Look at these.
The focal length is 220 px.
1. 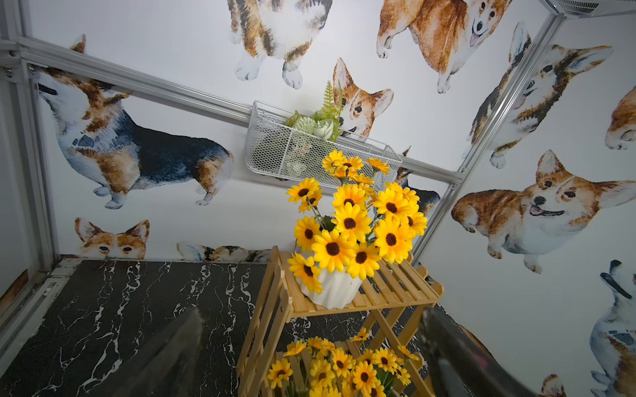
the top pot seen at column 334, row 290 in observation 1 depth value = 27.1 cm
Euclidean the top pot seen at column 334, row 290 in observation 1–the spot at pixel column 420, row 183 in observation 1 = 69.7 cm
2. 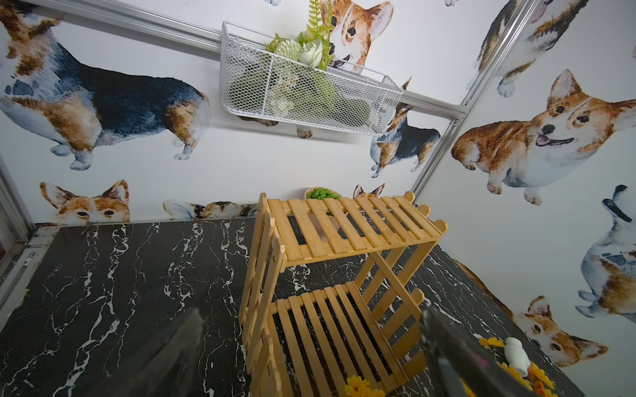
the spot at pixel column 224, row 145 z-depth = 54.9 cm
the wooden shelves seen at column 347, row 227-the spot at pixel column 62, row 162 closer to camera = the wooden shelves seen at column 347, row 227
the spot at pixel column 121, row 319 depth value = 38.9 cm
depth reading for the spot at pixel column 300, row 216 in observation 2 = 29.5 cm
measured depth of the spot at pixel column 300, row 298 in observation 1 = 28.2 cm
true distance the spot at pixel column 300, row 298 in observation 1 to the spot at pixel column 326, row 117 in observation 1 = 34.9 cm
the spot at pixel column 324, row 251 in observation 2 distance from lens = 26.1 cm
